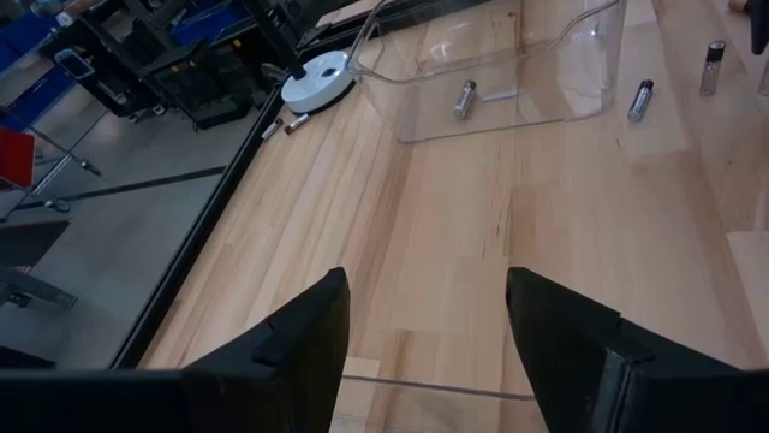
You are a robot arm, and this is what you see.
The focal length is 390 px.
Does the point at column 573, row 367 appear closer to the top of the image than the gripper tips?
No.
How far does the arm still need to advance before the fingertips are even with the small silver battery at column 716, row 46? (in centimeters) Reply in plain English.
The gripper's remaining advance to be level with the small silver battery at column 716, row 46 is 23 centimeters.
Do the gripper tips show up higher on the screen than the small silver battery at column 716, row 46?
No.
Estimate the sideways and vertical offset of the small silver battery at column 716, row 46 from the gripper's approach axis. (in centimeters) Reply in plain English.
The in-plane displacement from the gripper axis to the small silver battery at column 716, row 46 amounts to 24 centimeters right and 8 centimeters up.
